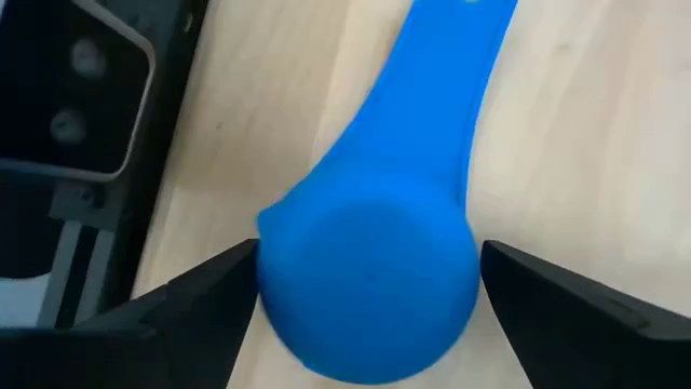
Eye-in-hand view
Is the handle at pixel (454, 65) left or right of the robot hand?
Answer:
right
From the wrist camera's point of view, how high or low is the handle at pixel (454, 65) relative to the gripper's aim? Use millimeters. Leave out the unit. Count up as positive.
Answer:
+55
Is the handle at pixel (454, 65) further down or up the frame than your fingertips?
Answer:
up
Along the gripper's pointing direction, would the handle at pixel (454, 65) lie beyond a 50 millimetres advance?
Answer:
no
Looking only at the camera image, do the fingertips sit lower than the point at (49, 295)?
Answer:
no
